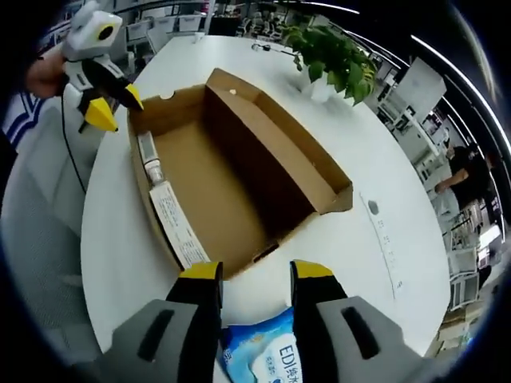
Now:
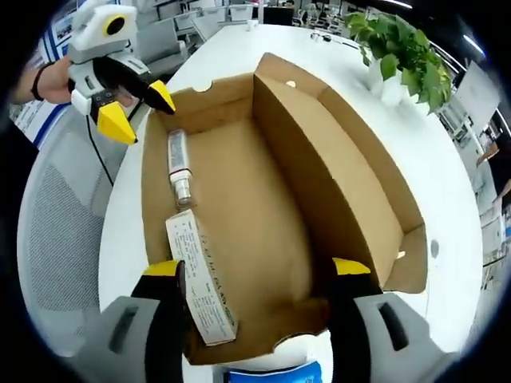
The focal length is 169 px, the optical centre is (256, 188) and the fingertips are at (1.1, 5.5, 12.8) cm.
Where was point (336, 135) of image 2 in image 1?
[270, 128]
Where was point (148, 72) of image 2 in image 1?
[122, 76]
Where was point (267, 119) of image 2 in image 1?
[217, 118]
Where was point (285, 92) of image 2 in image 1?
[229, 98]
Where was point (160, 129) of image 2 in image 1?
[131, 129]
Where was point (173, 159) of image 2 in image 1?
[145, 152]
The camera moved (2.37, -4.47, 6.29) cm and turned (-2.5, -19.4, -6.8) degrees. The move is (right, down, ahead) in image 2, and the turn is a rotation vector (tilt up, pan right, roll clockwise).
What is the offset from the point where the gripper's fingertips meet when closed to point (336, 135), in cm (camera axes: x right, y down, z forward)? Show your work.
In image 1: (270, 128)
Lens distortion: too large to triangulate
Depth by eye ~ 20.0 cm
Right of the camera ~ 10.7 cm
Down from the camera ~ -7.1 cm
From the fingertips = (right, down, depth) - fingertips = (10.7, -7.1, 20.0) - (1.1, 5.5, 12.8) = (9.6, -12.6, 7.2) cm
Between the fingers? no
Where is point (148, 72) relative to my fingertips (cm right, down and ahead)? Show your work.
In image 1: (122, 76)
Lens distortion: too large to triangulate
Depth by eye ~ 13.4 cm
Right of the camera ~ -13.0 cm
Down from the camera ~ -14.0 cm
From the fingertips = (right, down, depth) - fingertips = (-13.0, -14.0, 13.4) - (1.1, 5.5, 12.8) = (-14.1, -19.5, 0.6) cm
Between the fingers? no
